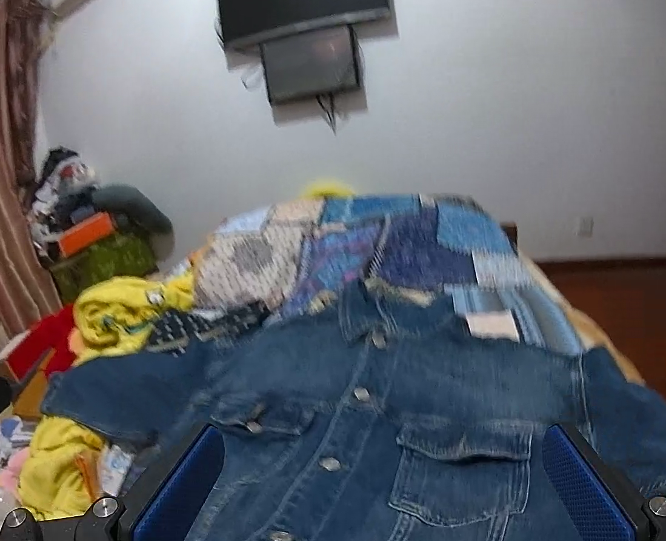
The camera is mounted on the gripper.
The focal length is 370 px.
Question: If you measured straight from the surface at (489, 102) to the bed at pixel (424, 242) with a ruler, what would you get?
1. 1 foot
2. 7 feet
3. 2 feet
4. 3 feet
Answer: 4

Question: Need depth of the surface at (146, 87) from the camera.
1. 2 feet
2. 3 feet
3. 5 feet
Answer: 3

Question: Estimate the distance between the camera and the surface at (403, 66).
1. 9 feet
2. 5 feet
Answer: 2

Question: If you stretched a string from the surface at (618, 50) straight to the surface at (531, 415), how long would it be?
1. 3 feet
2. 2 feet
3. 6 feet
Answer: 3

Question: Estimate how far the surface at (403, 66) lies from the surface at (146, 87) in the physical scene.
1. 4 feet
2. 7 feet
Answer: 1

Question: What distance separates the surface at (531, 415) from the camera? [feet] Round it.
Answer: 1 foot

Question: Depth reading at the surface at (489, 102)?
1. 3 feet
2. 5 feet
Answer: 2

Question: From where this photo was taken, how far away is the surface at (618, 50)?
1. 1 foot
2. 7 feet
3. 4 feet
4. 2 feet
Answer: 3

